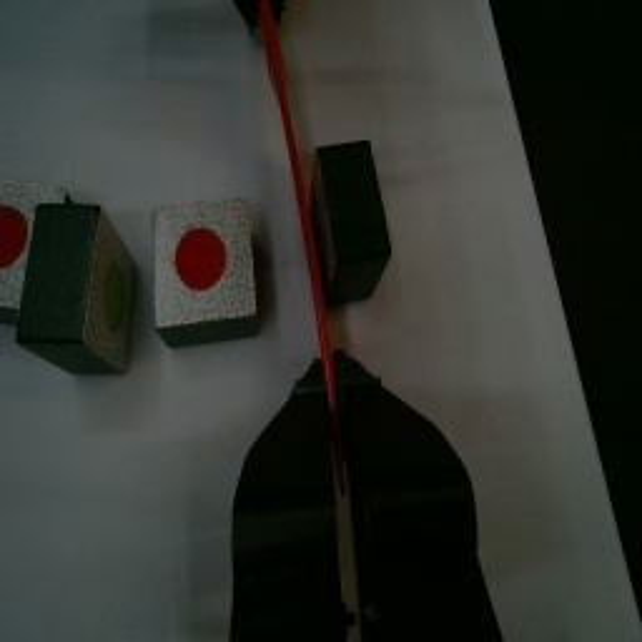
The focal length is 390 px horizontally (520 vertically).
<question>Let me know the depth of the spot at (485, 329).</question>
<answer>5.7in.</answer>
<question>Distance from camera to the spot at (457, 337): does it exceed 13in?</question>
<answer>No.</answer>
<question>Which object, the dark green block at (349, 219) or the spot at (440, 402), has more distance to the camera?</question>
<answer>The spot at (440, 402).</answer>
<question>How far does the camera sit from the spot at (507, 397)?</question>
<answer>5.5in.</answer>
